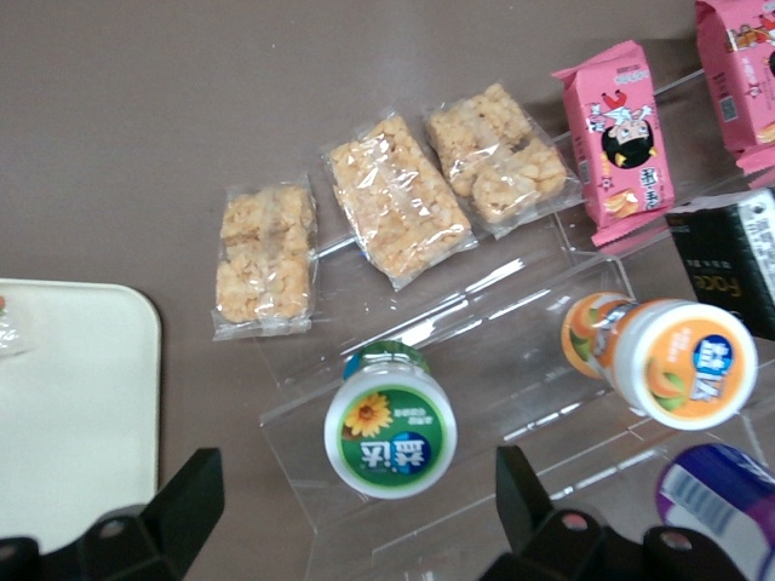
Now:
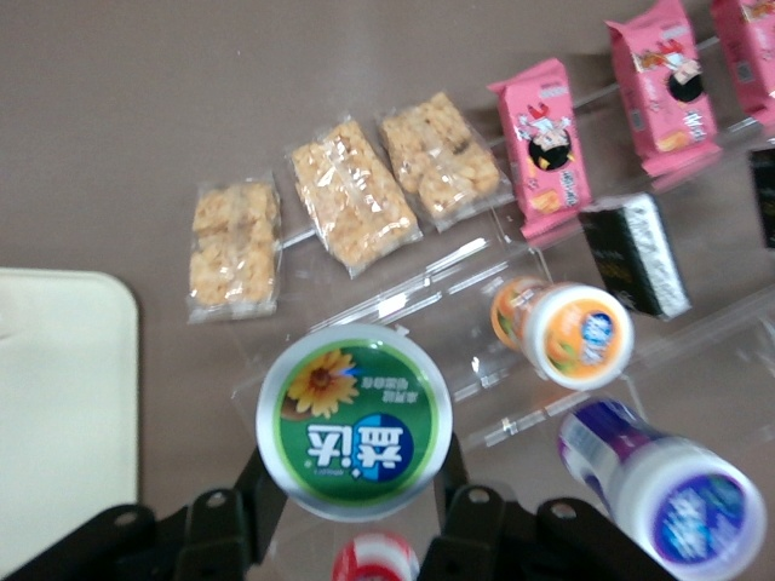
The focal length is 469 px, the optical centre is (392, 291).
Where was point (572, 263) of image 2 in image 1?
[649, 275]
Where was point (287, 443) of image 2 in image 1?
moved
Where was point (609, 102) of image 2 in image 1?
[687, 93]
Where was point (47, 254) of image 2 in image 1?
[68, 264]
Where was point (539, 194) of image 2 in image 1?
[613, 194]
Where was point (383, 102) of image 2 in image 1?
[430, 96]
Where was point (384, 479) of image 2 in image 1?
moved
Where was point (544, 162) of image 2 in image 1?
[620, 158]
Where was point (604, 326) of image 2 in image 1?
[722, 352]
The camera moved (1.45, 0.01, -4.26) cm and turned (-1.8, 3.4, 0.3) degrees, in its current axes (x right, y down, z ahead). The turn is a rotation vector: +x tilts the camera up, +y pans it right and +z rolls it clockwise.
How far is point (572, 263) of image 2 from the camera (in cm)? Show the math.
Match in image 1: (649, 275)
Lens distortion: small
With the camera's turn undone = (649, 275) rotated by (1.8, -3.4, -0.3) degrees = (614, 260)
Parallax in x = 614 - 572 = 42 px
Pixels from centre = 614 - 392 = 222 px
Depth = (focal length * move right - pixels from centre * move ahead) / parallax = (469 * 1.45 - 222 * (-4.26)) / 42 = (680.05 - (-945.72)) / 42 = 1625.77 / 42 = 38.7 cm
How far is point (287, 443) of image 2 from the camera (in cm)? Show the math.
Match in image 1: it moved, so can't triangulate
Depth ~ 12.8 cm
